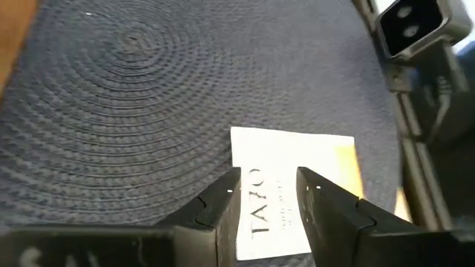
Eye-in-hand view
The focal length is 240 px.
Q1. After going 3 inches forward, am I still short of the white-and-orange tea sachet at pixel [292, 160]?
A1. No.

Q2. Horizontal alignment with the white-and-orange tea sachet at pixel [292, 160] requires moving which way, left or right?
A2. Right.

